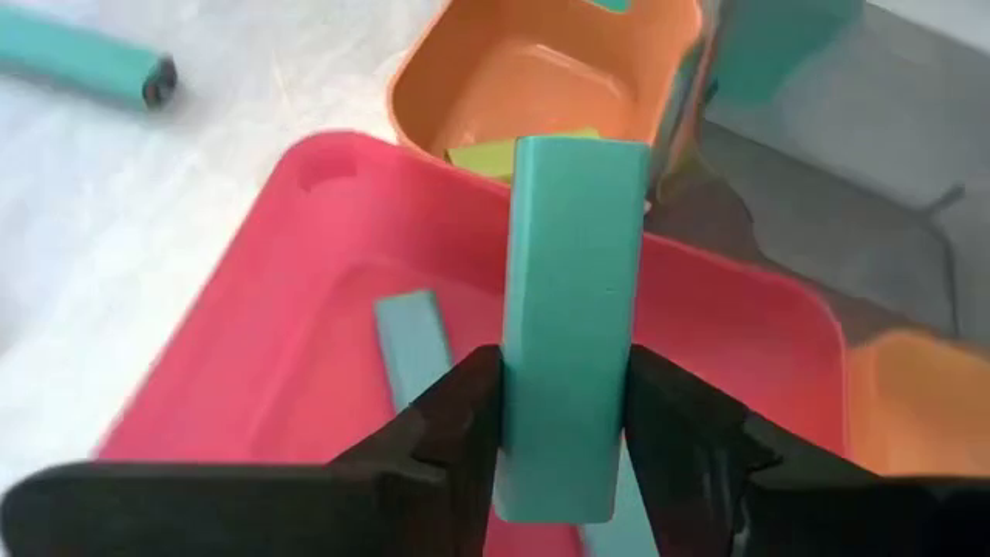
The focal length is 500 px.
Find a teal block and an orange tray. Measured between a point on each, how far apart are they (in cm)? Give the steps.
Teal block: pixel (579, 186), depth ≈ 8.9 cm
Orange tray: pixel (523, 67), depth ≈ 27.7 cm
Difference across the image ≈ 10.3 cm
Depth difference = 27.7 - 8.9 = 18.8 cm
Total distance = √(difference across the image² + depth difference²) = √(10.3² + 18.8²) = 21.4 cm
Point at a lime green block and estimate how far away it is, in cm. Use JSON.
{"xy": [486, 160], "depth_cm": 22.5}
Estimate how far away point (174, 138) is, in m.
0.222
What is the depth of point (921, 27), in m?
0.218
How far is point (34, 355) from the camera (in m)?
0.176
